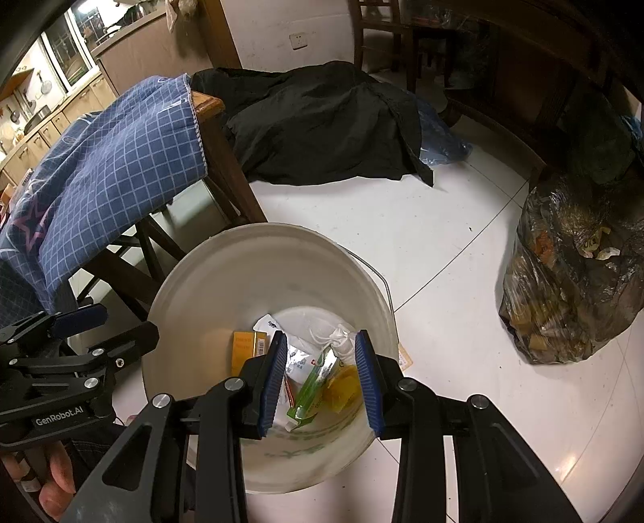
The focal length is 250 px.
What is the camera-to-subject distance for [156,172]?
17.3 cm

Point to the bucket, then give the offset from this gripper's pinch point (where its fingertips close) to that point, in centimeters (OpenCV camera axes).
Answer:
[242, 282], offset (-10.5, -2.5, 18.1)

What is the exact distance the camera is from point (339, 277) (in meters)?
0.266

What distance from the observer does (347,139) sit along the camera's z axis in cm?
65.2

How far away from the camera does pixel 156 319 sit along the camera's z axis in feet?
0.728

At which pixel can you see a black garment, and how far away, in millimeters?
[322,128], 635 millimeters

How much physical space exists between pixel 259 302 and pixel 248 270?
3.62 inches

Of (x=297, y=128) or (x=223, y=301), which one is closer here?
(x=223, y=301)

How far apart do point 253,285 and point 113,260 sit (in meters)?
0.200

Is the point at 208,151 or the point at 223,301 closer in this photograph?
the point at 208,151

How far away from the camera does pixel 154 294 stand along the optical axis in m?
0.307

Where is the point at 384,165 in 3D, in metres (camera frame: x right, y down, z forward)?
(0.191, -0.334, 0.695)

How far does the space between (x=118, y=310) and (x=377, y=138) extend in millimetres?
974

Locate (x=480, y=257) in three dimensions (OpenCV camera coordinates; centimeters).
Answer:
(42.1, -4.3, 56.0)

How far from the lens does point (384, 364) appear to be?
0.290 feet

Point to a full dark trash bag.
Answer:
(572, 282)

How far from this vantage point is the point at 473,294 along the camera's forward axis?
52.1 cm

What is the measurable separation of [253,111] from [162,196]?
631 mm

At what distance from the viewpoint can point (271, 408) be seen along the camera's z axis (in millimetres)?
82

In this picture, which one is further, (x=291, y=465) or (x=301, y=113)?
(x=301, y=113)
